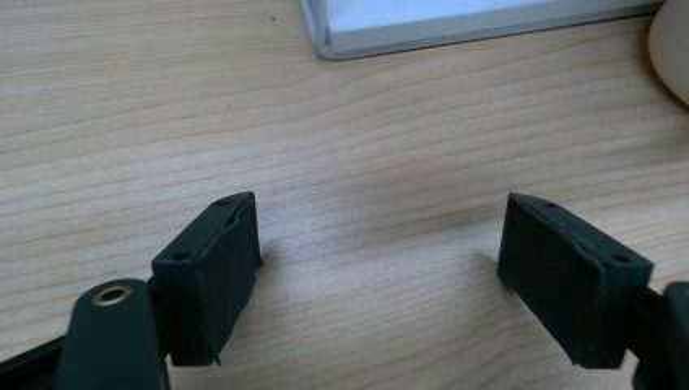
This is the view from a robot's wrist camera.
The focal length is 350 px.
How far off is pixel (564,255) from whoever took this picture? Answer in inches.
2.8

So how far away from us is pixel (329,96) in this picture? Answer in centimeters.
13.8

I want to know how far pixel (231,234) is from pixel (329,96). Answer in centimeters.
8.1

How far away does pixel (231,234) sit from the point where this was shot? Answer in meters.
0.074

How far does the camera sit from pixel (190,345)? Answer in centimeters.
6.5

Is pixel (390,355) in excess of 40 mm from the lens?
yes

